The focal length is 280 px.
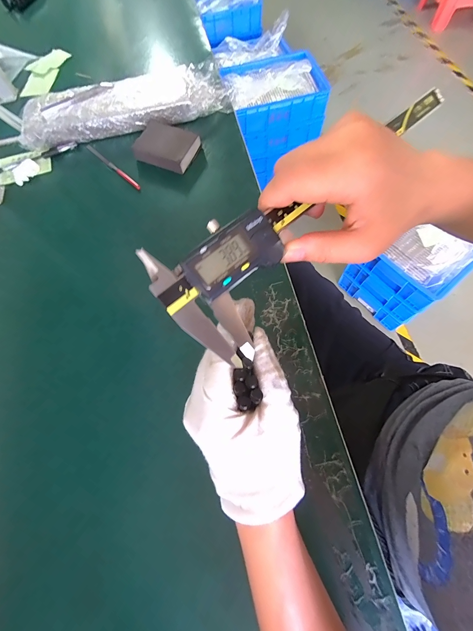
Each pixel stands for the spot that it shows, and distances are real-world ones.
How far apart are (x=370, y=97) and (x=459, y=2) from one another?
0.847 metres

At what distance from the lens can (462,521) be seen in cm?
18.4

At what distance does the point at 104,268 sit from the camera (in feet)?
2.077

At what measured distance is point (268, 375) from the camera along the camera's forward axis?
0.170m

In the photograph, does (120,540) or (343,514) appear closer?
(343,514)

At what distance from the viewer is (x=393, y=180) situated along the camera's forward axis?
0.155 m

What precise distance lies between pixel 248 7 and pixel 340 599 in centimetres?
185.2

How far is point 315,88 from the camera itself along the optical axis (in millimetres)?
1054

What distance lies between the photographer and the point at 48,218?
526 mm

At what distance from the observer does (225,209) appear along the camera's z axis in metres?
0.454

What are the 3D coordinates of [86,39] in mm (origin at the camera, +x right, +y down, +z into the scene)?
(-602, -1112, 1109)

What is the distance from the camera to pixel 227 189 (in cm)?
44.5

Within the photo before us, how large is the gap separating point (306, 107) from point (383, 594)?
128.0cm

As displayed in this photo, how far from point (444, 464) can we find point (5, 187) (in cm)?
70.6

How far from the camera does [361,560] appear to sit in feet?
0.857

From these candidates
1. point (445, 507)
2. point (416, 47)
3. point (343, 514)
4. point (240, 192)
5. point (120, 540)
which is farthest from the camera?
point (416, 47)

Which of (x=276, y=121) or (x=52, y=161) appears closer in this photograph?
(x=52, y=161)

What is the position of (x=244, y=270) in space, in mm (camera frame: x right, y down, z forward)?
(5, -26, 157)

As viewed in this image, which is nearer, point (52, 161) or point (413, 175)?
point (413, 175)

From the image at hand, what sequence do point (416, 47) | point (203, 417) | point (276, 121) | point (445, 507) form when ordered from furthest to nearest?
point (416, 47), point (276, 121), point (445, 507), point (203, 417)

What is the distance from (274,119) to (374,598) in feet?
4.125

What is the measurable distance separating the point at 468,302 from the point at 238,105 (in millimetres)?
1148

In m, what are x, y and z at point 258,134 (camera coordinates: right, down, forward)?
(0.084, -0.684, 1.043)
